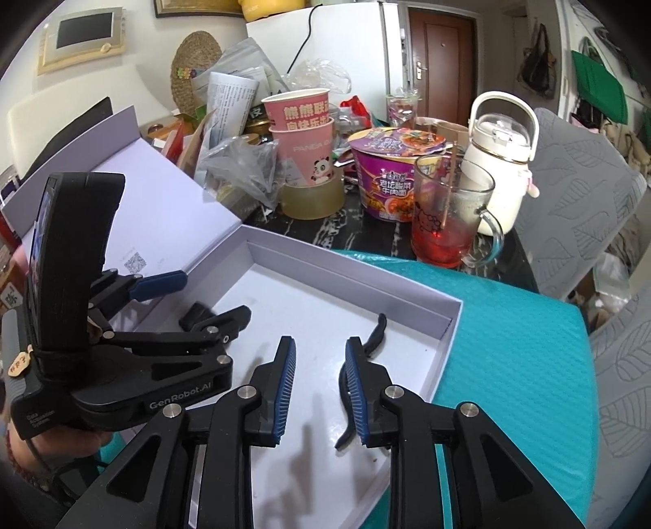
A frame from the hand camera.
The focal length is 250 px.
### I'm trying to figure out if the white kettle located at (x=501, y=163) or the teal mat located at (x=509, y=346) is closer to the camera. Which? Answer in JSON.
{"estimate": "teal mat"}

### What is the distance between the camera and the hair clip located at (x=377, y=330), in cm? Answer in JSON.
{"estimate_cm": 19.9}

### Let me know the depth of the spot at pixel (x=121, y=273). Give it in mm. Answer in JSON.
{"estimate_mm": 180}

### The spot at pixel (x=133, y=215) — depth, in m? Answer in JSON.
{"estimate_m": 0.204}

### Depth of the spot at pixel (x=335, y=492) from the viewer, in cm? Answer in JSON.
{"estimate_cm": 12.6}

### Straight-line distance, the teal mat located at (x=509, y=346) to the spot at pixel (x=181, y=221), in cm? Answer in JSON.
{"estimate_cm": 33.8}

